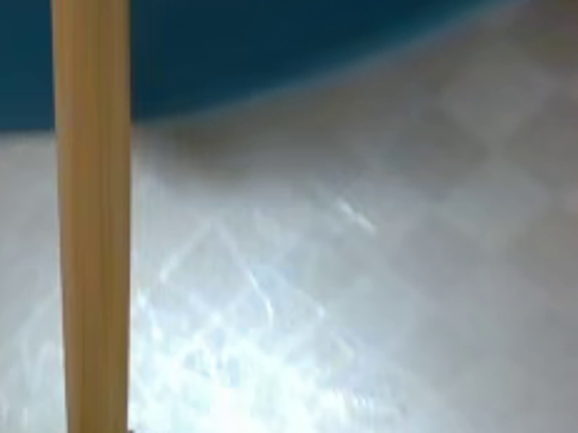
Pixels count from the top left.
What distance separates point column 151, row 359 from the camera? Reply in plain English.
Around 14.4 cm.
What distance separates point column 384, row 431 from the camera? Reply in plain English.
Around 15.1 cm.
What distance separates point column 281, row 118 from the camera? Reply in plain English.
Around 13.0 cm.
